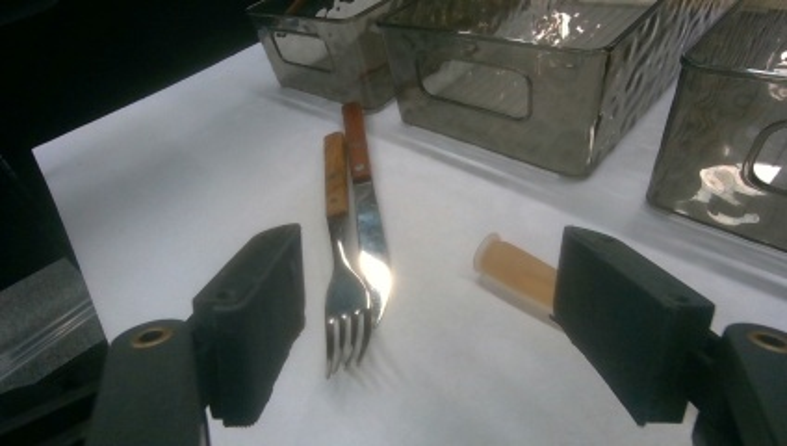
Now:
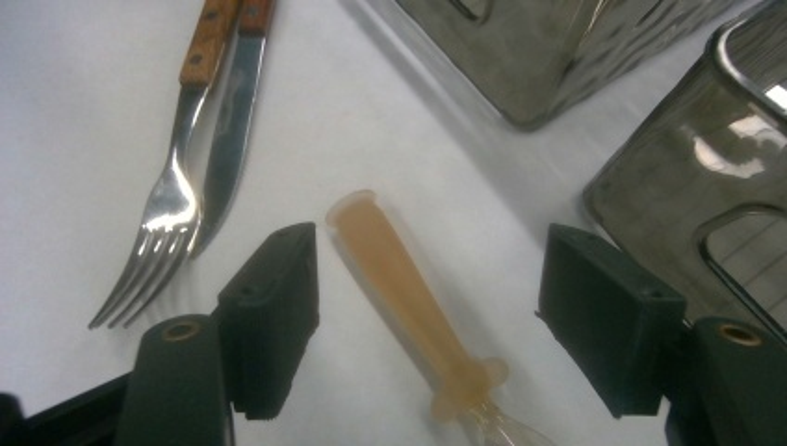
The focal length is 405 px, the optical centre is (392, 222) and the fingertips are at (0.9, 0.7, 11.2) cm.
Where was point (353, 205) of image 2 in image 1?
[489, 245]
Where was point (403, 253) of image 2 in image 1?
[544, 264]
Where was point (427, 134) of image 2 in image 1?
[513, 202]
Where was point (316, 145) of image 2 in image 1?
[437, 230]
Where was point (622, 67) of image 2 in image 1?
[627, 123]
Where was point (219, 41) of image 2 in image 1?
[344, 187]
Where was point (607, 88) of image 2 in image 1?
[623, 140]
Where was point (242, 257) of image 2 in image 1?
[414, 315]
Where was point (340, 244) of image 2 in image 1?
[488, 281]
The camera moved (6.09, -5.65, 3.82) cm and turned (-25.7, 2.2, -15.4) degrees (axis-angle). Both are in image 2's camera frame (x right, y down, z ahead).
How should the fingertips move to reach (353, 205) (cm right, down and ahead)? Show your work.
Match in image 1: (489, 245)
Lens distortion: small
Corrected for the turn = (489, 245) rotated by (25.7, -2.2, 15.4) degrees = (494, 83)
Parallax in x = 494 - 353 = 141 px
Pixels from centre = 494 - 392 = 102 px
Depth = (focal length * move right - pixels from centre * move ahead) / parallax = (405 * 6.09 - 102 * 3.82) / 141 = (2466.45 - 389.64) / 141 = 2076.81 / 141 = 14.7 cm
Right of the camera = (x - centre x) * depth / focal length = (353 - 392) * 14.7 / 405 = -1.4 cm
Down from the camera = (y - centre y) * depth / focal length = (205 - 222) * 14.7 / 405 = -0.6 cm
Offset = (right, down, depth) - fingertips = (-1.4, -0.6, 14.7) - (0.9, 0.7, 11.2) = (-2.3, -1.3, 3.5) cm
Would closing now pinch that exact spot? no
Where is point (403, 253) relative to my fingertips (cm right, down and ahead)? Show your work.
Match in image 1: (544, 264)
Lens distortion: small
Corrected for the turn = (544, 264) rotated by (25.7, -2.2, 15.4) degrees = (539, 119)
Parallax in x = 539 - 403 = 136 px
Pixels from centre = 539 - 392 = 147 px
Depth = (focal length * move right - pixels from centre * move ahead) / parallax = (405 * 6.09 - 147 * 3.82) / 136 = (2466.45 - 561.54) / 136 = 1904.91 / 136 = 14.0 cm
Right of the camera = (x - centre x) * depth / focal length = (403 - 392) * 14.0 / 405 = 0.4 cm
Down from the camera = (y - centre y) * depth / focal length = (253 - 222) * 14.0 / 405 = 1.1 cm
Offset = (right, down, depth) - fingertips = (0.4, 1.1, 14.0) - (0.9, 0.7, 11.2) = (-0.5, 0.4, 2.8) cm
Would closing now pinch that exact spot? no
